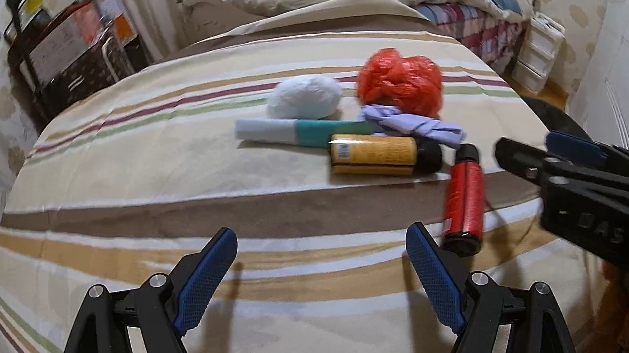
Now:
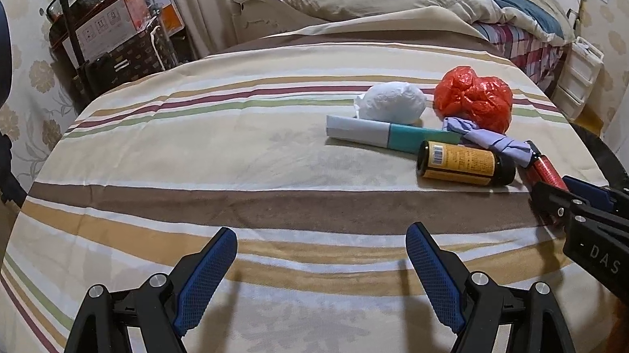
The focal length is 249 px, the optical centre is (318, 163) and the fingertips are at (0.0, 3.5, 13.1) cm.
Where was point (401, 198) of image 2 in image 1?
[308, 198]
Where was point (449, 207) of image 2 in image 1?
[362, 203]
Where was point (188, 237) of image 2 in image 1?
[120, 251]
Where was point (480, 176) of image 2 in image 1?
[398, 166]
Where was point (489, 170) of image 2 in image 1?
[407, 159]
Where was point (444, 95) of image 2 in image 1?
[364, 82]
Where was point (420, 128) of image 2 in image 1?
[331, 121]
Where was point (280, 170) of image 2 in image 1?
[194, 179]
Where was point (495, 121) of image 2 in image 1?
[420, 104]
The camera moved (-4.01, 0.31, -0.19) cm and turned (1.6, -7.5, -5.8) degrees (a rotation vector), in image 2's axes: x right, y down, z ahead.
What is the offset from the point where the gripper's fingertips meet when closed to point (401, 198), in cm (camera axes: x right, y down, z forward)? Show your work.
Same point in image 1: (308, 198)
Lens distortion: too large to triangulate
Depth ~ 14.6 cm
Right of the camera ~ 5.1 cm
Down from the camera ~ 2.1 cm
From the fingertips = (right, down, depth) - fingertips = (5.1, 2.1, 14.6) - (0.0, 3.5, 13.1) = (5.1, -1.4, 1.5) cm
Would the fingertips close on that exact spot? no
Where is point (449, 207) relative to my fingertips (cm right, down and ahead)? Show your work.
Same point in image 1: (362, 203)
Lens distortion: too large to triangulate
Depth ~ 13.7 cm
Right of the camera ~ 8.1 cm
Down from the camera ~ 2.7 cm
From the fingertips = (right, down, depth) - fingertips = (8.1, 2.7, 13.7) - (0.0, 3.5, 13.1) = (8.1, -0.8, 0.6) cm
Would the fingertips close on that exact spot? no
